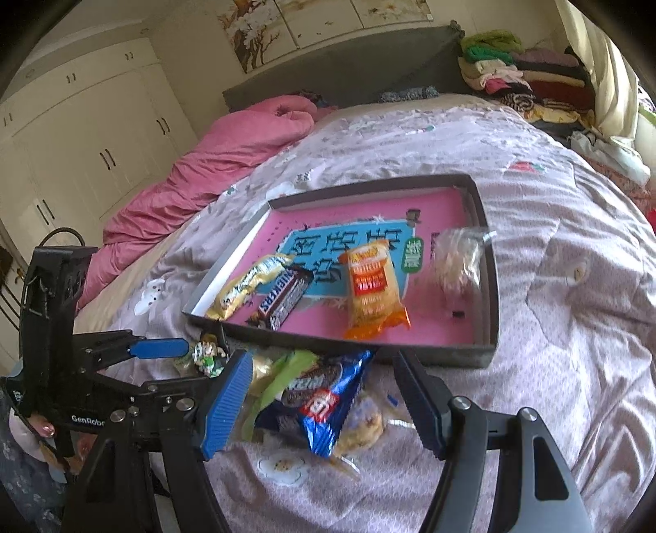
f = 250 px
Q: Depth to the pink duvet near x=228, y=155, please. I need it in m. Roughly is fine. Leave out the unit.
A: 0.70
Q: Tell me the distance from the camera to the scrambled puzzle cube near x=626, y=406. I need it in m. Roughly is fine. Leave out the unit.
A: not visible
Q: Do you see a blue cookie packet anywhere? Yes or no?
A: yes
